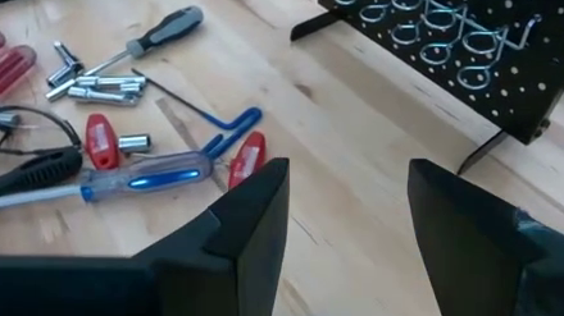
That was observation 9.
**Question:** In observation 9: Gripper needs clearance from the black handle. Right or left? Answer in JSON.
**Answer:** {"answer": "right"}

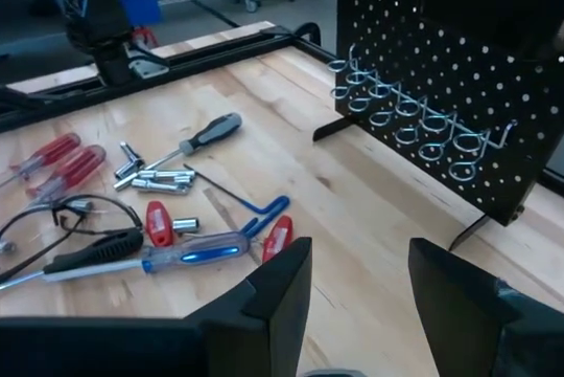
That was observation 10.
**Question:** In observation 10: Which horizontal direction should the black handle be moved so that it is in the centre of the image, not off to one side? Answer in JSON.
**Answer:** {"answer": "right"}

